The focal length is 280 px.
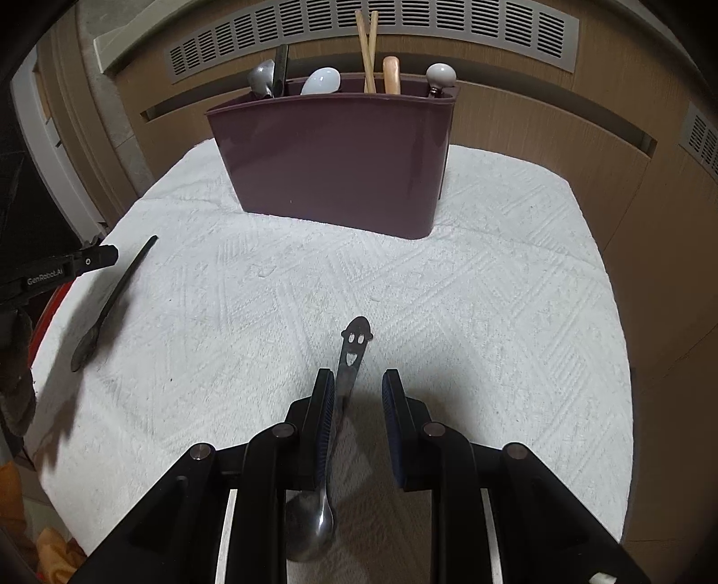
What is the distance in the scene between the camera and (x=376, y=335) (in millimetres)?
155

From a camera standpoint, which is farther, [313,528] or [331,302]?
[331,302]

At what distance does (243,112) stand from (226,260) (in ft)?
0.375

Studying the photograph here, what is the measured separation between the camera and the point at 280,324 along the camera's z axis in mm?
163

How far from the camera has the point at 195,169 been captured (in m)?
0.313

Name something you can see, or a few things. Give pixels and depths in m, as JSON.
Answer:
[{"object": "smiley-handled spoon", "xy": [354, 354], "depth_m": 0.150}, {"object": "maroon utensil holder", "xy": [332, 165], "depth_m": 0.165}, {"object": "white cloth", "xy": [493, 314], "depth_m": 0.156}]

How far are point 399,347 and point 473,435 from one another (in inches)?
2.49

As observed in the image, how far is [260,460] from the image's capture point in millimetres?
63

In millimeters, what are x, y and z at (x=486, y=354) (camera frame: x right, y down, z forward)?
(73, 28, 143)

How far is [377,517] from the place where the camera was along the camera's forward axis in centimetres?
10.0

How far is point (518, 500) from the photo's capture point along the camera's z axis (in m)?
0.044

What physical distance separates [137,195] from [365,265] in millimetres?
626

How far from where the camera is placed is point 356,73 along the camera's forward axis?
0.820 ft

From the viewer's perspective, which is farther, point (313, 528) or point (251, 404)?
point (251, 404)

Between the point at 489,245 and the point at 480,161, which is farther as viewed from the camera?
the point at 480,161

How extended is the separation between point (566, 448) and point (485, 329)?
89 mm

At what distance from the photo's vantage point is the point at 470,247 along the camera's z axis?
187 millimetres

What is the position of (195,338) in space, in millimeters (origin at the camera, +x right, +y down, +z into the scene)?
(-108, 23, 161)
